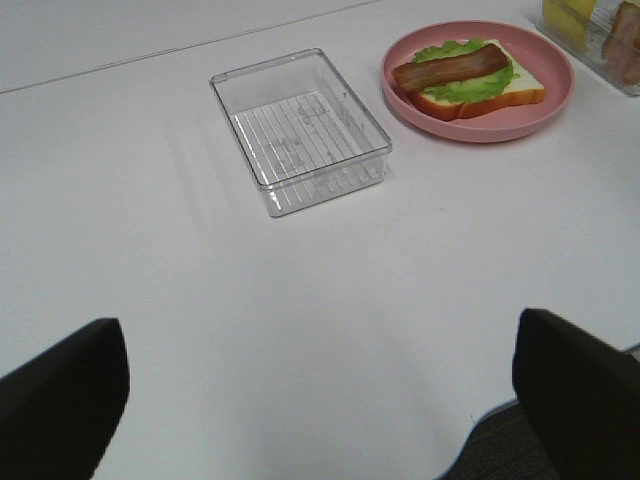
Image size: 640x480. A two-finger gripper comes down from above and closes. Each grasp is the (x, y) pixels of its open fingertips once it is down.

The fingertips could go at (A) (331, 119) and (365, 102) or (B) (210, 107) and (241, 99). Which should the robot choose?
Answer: A

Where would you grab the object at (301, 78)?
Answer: [[224, 162], [257, 149]]

